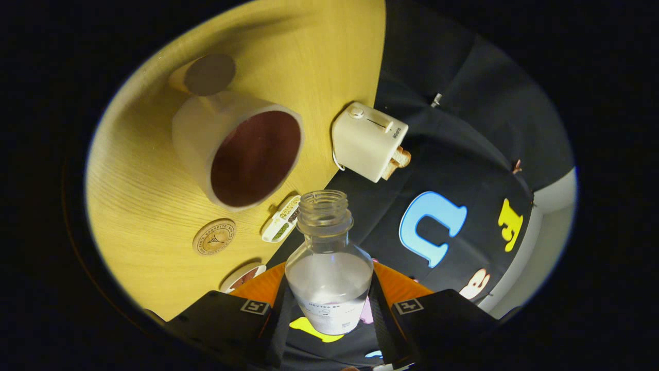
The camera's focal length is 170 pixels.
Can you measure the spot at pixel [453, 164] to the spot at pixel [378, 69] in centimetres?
64.9

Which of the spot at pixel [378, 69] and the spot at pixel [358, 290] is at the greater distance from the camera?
spot at pixel [378, 69]

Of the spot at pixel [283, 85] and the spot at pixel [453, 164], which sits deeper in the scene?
spot at pixel [453, 164]

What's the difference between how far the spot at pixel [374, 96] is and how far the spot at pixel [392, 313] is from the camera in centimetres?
45.7

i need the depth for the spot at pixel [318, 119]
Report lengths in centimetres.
33.3

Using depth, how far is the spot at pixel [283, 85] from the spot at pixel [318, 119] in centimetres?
15.4

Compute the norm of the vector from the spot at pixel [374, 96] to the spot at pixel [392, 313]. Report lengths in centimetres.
67.7

